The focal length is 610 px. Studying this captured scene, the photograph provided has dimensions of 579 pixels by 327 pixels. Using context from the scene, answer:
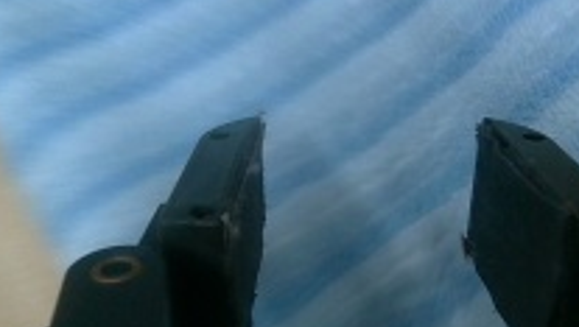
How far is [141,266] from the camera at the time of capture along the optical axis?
72mm

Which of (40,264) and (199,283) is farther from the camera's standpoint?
(40,264)

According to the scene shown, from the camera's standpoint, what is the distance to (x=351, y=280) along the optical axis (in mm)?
145

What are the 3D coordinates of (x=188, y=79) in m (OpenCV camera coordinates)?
(-0.027, -0.023, 0.165)

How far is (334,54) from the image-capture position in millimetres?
163

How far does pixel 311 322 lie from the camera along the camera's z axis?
14.4 centimetres

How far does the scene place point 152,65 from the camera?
6.56 inches

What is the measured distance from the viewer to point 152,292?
68mm

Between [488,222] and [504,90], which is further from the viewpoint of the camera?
[504,90]

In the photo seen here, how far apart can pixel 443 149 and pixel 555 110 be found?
0.031m

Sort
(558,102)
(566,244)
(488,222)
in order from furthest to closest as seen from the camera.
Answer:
1. (558,102)
2. (488,222)
3. (566,244)

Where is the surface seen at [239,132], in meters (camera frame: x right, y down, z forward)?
(-0.008, -0.005, 0.103)

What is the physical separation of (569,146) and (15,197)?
14.2 cm

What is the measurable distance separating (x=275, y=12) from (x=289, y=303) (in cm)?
7.8

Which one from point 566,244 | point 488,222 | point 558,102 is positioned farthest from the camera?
point 558,102

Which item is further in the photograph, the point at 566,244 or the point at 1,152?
the point at 1,152

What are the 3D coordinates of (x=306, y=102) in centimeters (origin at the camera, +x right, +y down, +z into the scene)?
(0.5, -1.6, 16.0)

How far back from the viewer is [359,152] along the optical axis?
15.5 cm

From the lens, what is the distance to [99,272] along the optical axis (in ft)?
0.237

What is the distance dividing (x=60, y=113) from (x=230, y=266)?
0.108 meters

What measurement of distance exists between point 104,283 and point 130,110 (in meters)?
0.101

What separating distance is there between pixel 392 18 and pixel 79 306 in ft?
0.404

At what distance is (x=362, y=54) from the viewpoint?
0.162 m
